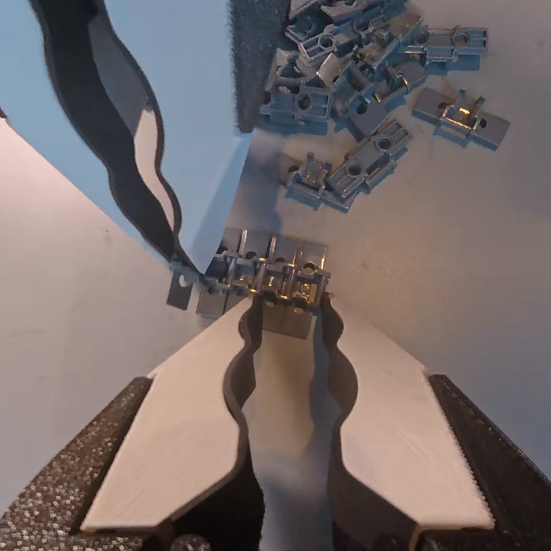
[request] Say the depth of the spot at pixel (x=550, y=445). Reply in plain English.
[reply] Relative to the camera, the spot at pixel (x=550, y=445) sits at a depth of 12.9 centimetres.
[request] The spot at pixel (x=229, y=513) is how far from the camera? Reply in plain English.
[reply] The image puts the spot at pixel (x=229, y=513) at a depth of 6.5 centimetres.
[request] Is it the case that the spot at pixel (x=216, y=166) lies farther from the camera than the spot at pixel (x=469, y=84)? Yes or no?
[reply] No
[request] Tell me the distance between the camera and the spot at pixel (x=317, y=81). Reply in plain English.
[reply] From the viewpoint of this photo, the spot at pixel (x=317, y=81) is 17.7 centimetres away.
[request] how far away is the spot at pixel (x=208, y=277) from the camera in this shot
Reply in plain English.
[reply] The camera is separated from the spot at pixel (x=208, y=277) by 15.8 centimetres.
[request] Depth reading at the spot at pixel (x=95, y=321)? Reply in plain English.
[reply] The camera sees the spot at pixel (x=95, y=321) at a depth of 16.5 centimetres.
